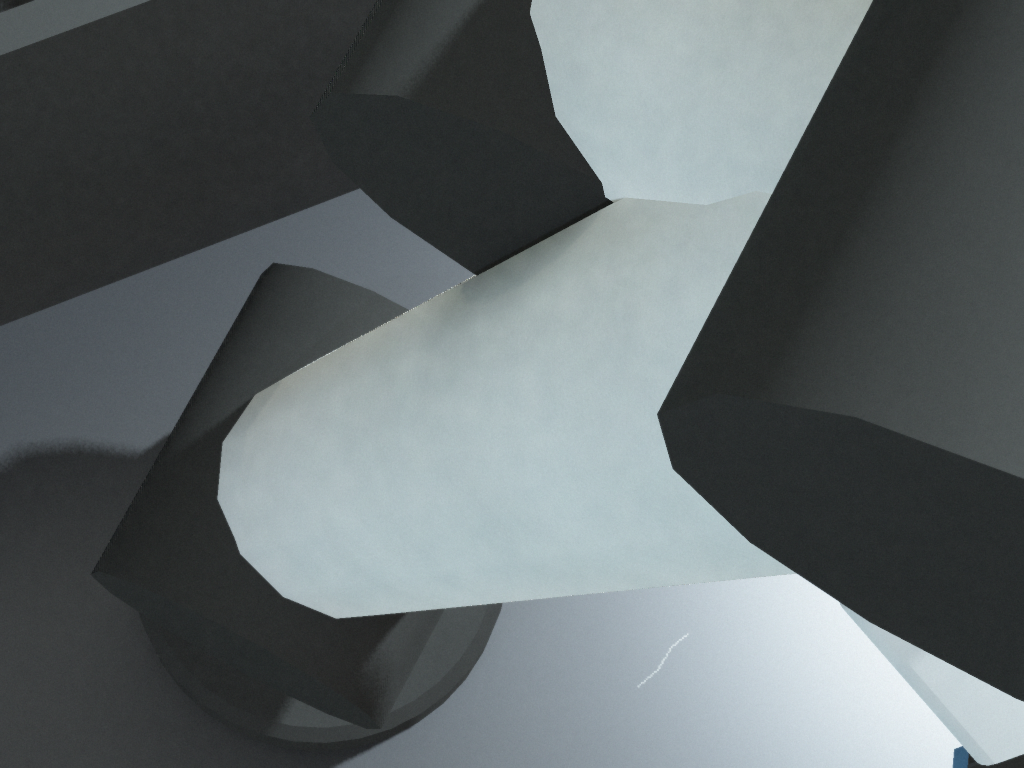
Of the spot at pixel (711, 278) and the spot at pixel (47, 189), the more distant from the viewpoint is the spot at pixel (47, 189).
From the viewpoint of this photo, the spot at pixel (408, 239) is 859 millimeters away.
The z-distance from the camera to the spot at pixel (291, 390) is 624 millimeters.
